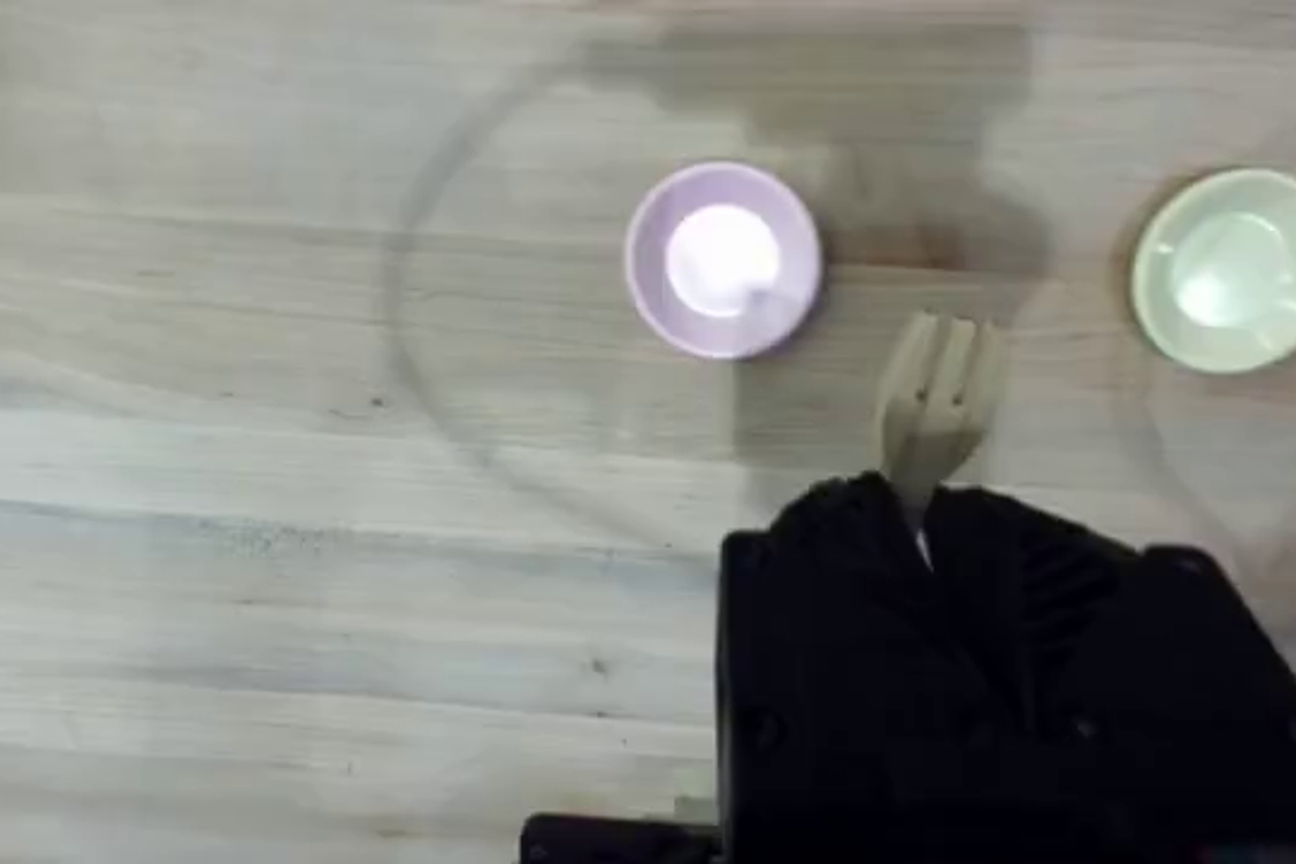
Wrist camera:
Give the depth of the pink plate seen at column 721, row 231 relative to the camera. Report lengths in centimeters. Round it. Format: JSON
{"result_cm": 35}

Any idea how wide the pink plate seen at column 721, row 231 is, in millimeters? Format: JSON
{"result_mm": 78}

